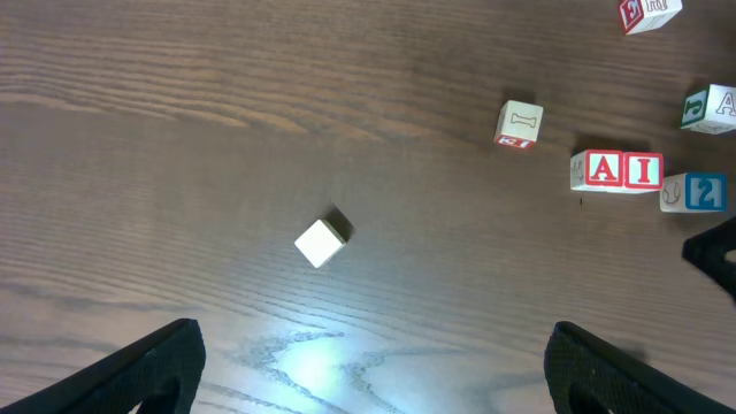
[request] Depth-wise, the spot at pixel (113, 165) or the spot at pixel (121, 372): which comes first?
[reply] the spot at pixel (121, 372)
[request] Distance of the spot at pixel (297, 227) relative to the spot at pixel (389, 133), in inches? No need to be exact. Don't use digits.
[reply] five inches
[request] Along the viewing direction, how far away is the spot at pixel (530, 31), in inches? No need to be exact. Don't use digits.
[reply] thirteen inches
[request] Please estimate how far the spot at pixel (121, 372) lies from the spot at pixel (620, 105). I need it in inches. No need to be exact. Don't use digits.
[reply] sixteen inches
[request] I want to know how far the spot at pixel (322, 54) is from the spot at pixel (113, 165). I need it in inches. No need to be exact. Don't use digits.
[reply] nine inches
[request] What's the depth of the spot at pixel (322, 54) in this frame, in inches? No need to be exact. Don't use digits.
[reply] fourteen inches
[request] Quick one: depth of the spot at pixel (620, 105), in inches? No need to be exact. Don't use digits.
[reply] thirteen inches
